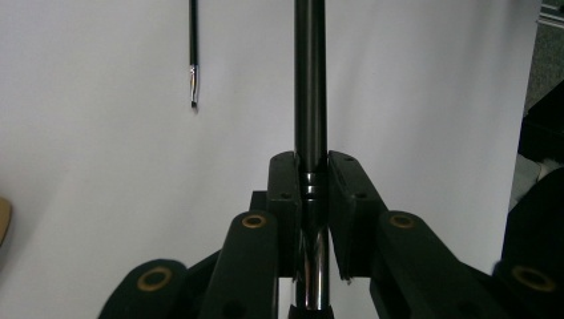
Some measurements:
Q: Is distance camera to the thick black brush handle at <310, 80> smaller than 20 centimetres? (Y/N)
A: Y
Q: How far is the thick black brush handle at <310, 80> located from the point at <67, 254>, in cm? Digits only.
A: 18.9
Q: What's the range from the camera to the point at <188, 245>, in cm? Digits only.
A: 17.9
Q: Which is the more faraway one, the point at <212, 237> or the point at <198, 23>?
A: point at <198, 23>
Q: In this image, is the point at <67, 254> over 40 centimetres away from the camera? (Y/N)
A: N
